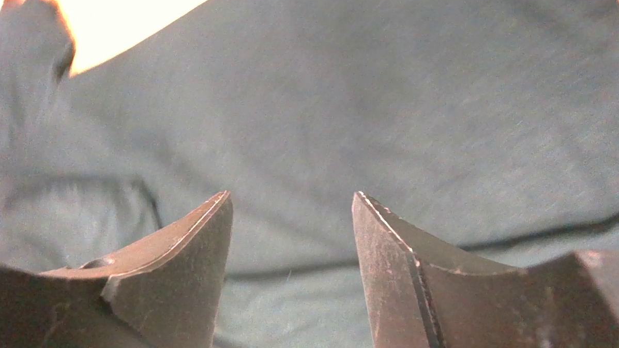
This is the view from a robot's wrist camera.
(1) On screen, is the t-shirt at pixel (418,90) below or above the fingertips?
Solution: above
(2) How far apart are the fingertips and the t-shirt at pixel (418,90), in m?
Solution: about 0.140 meters
